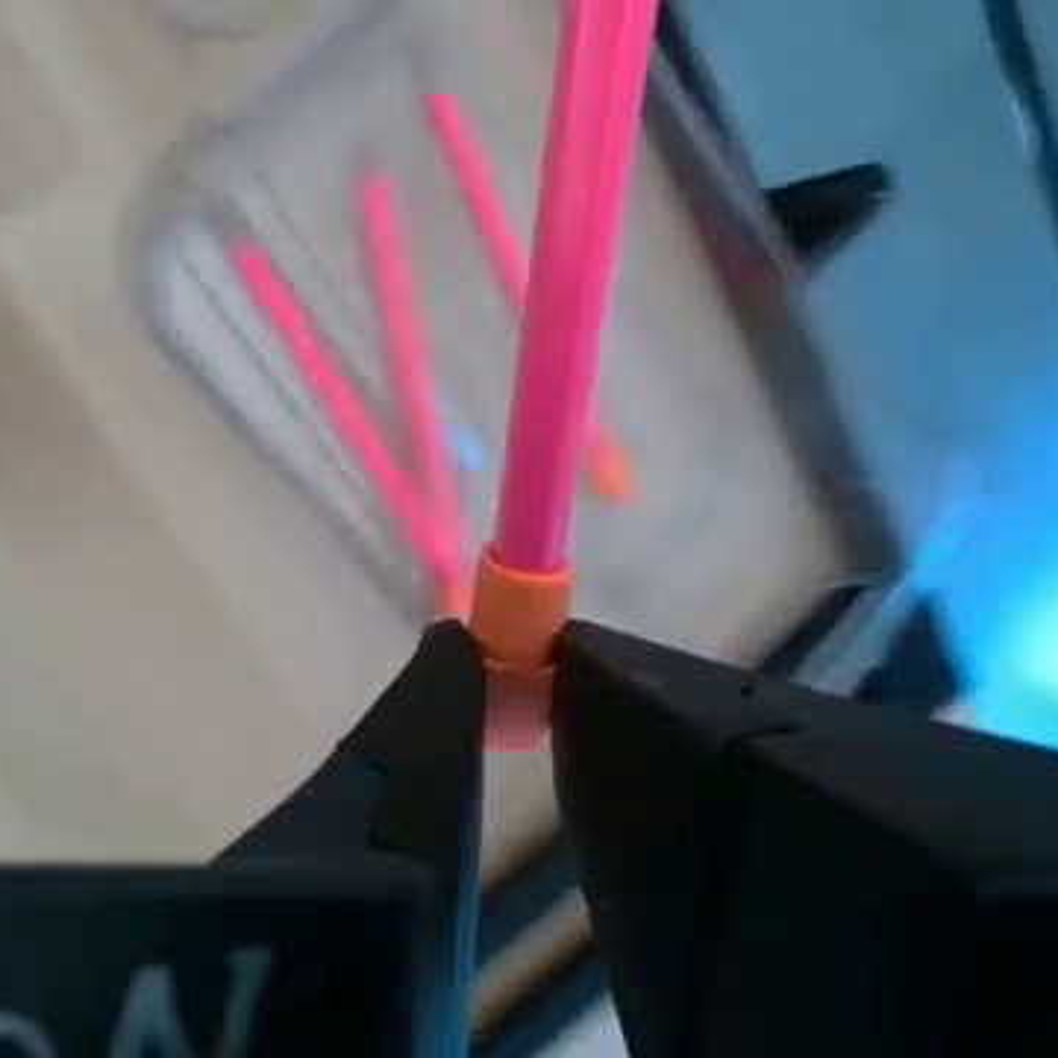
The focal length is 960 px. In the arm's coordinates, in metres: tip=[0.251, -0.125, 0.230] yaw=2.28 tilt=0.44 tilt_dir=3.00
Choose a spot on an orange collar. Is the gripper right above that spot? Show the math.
Orange collar: pixel (521, 609)
Where the gripper would land: (506, 687)
Error right in the picture ≈ -0.003 m
Error up in the picture ≈ 0.010 m
Picture right, in the arm's axes = (cos(yaw), sin(yaw)) = (cos(2.28), sin(2.28)) = (-0.651, 0.759)
Picture up, in the arm's axes = (-sin(yaw), cos(yaw)) = (-0.759, -0.651)
Move = error right × picture right + error up × picture up = -0.003 × (-0.651, 0.759) + 0.010 × (-0.759, -0.651) = (-0.006, -0.009) m
Goal = tip + move = (0.251, -0.125) + (-0.006, -0.009) = (0.245, -0.134) m
Length of the move = √((-0.006)² + (-0.009)²) = 0.011 m
Lined up (within 0.02 m)? 0.011 < 0.02, so yes
